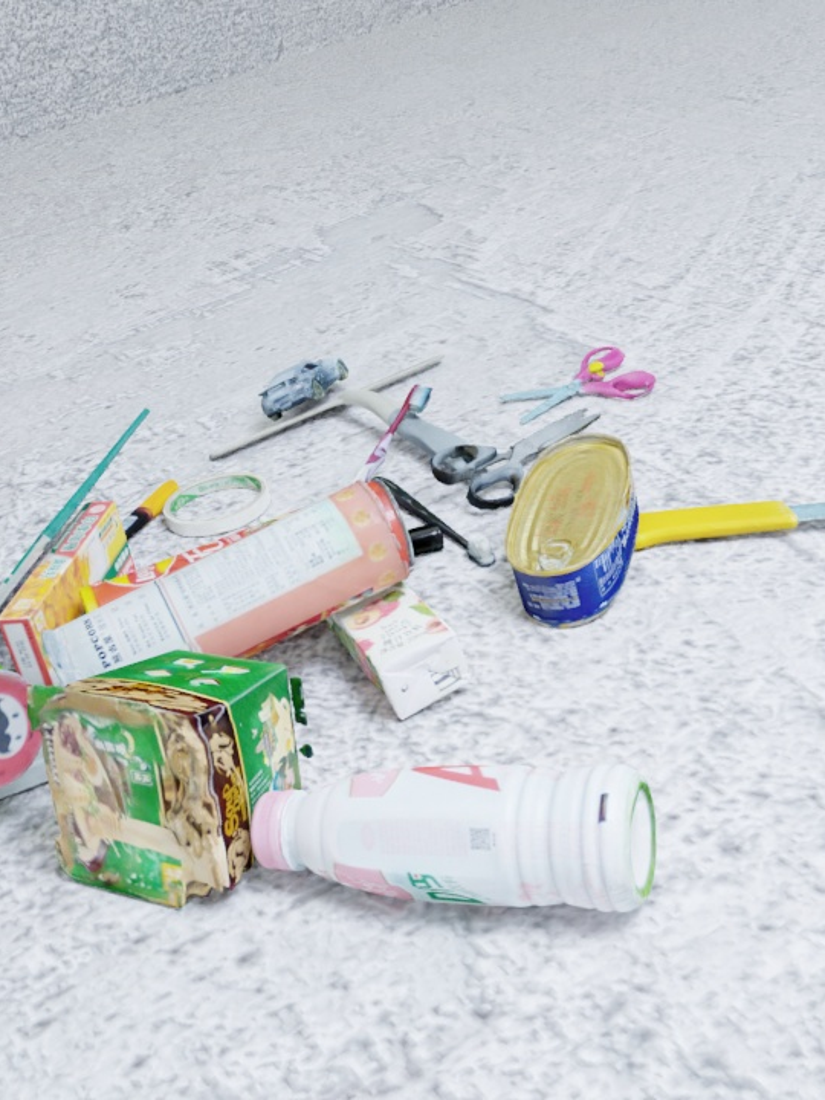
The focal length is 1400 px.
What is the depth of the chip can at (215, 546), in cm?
93.0
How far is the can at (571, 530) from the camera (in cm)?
91.4
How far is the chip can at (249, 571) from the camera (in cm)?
84.4
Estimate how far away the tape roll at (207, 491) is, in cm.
112.3
